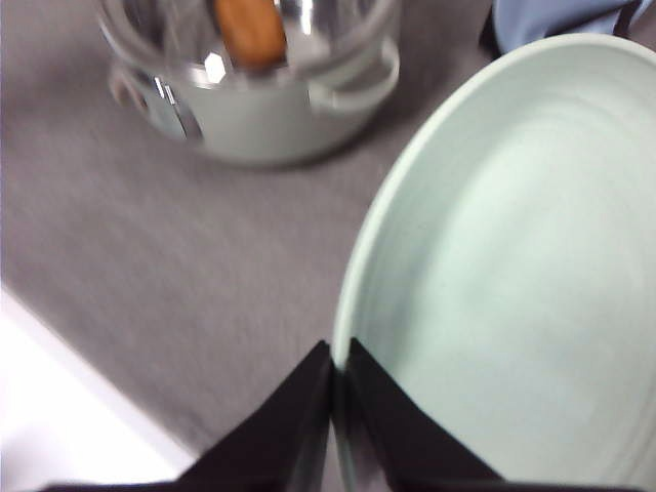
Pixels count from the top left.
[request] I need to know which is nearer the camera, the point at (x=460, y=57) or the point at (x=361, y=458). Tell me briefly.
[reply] The point at (x=361, y=458) is nearer.
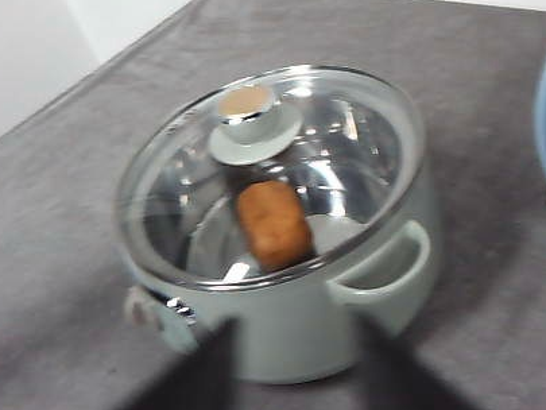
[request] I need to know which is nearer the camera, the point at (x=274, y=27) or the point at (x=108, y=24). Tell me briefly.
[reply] The point at (x=274, y=27) is nearer.
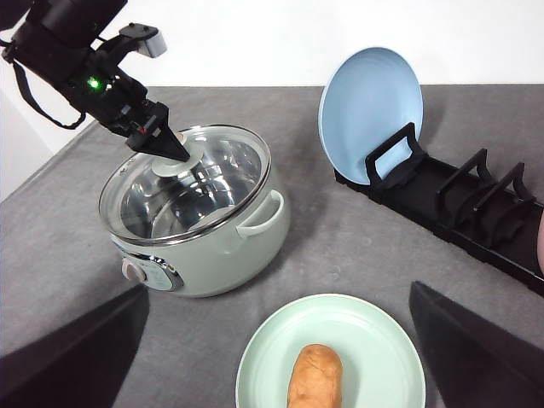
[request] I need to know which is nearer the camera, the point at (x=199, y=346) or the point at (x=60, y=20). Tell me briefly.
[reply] The point at (x=60, y=20) is nearer.
